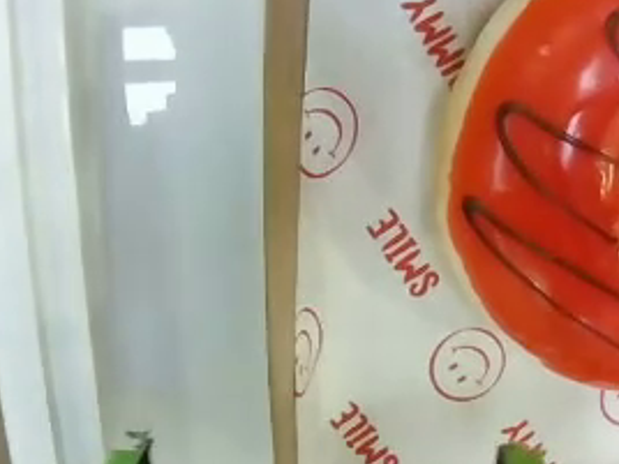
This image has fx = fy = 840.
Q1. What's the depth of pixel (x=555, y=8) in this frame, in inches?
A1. around 5.4 in

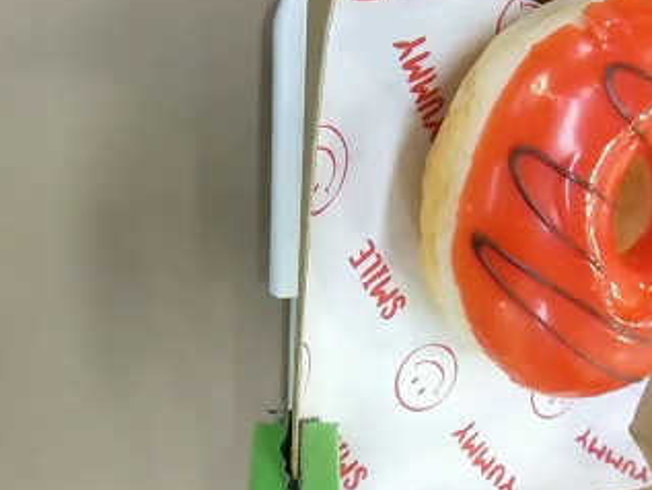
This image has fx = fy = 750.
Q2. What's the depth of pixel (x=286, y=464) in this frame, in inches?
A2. around 5.0 in

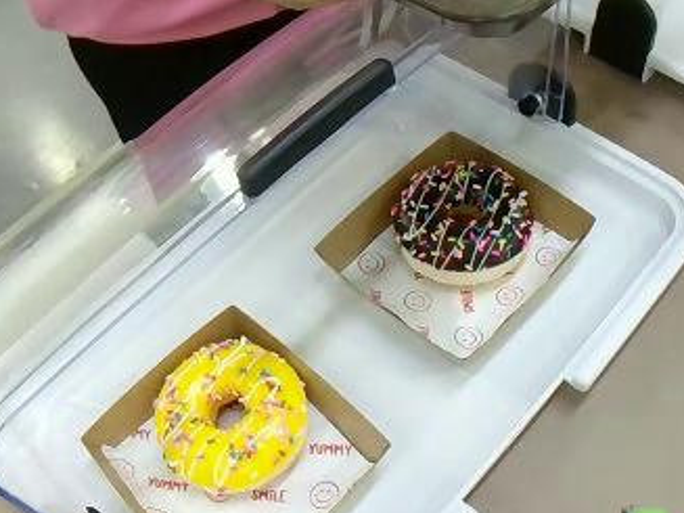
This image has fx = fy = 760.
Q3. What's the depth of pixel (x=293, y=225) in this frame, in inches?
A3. around 21.4 in

